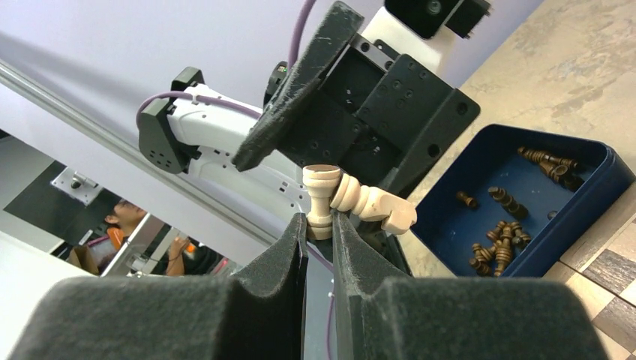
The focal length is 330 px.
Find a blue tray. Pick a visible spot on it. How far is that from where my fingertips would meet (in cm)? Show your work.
Where the fingertips would meet: pixel (320, 218), depth ≈ 15.0 cm
Blue tray: pixel (451, 226), depth ≈ 47.1 cm
Ahead = object depth - fingertip depth = 47.1 - 15.0 = 32.1 cm
Right of the fingertips ≈ 18.7 cm
Down from the fingertips ≈ 4.5 cm
Total distance = √(ahead² + right² + down²) = √(32.1² + 18.7² + 4.5²) = 37.4 cm
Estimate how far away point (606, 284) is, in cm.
25.9
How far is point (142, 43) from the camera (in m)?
0.667
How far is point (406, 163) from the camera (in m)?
0.185
